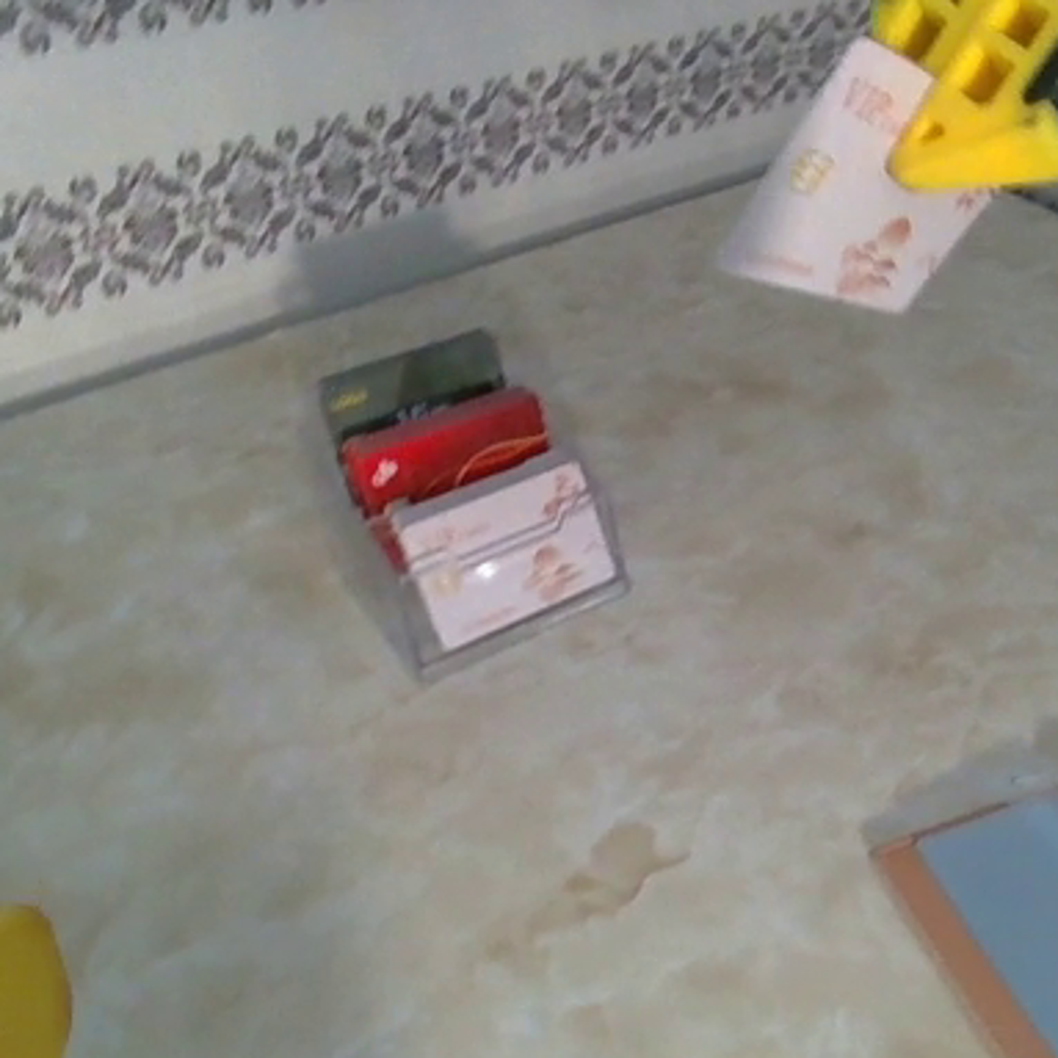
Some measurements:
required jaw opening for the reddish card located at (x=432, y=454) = 0.03 meters.
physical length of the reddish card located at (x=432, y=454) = 0.09 meters.
